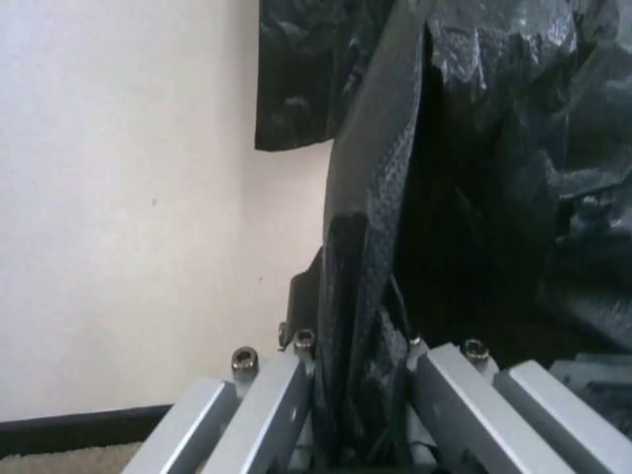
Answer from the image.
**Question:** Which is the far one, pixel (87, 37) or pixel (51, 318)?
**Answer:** pixel (51, 318)

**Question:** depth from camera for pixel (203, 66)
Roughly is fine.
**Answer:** roughly 354 millimetres

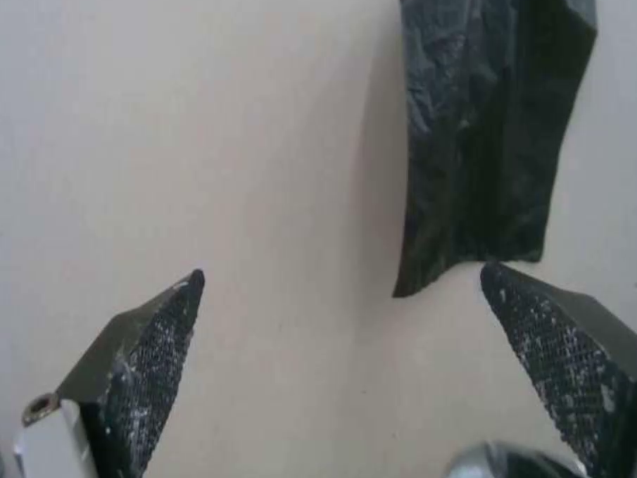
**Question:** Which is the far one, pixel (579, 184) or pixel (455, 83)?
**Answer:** pixel (579, 184)

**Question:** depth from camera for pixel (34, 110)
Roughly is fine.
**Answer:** roughly 401 millimetres

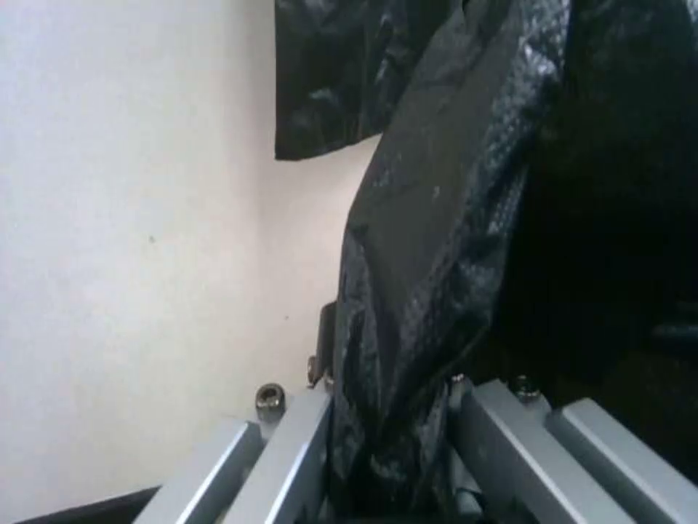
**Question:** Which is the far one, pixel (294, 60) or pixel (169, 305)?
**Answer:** pixel (169, 305)

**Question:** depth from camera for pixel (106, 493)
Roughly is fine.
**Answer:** roughly 461 millimetres

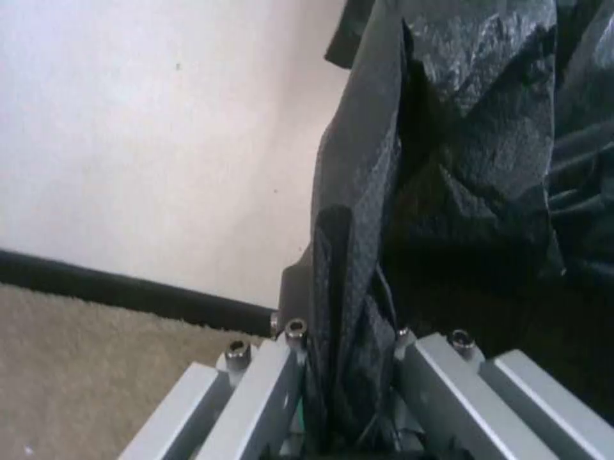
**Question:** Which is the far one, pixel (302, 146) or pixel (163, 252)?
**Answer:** pixel (163, 252)

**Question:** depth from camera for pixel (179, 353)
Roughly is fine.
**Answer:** roughly 487 millimetres

